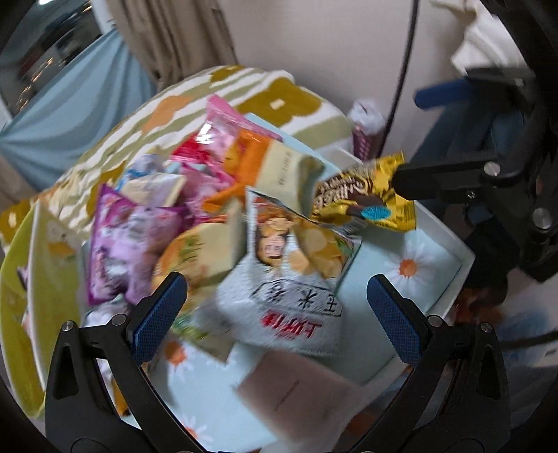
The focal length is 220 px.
1. Depth comparison between the spot at column 431, row 221 and the chip bag @ column 296, row 279: which is farther?
the spot at column 431, row 221
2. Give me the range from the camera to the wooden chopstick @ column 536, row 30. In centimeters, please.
not found
3. Need depth of the spot at column 402, row 137 from the camera. In centimeters, please.
70.1 cm
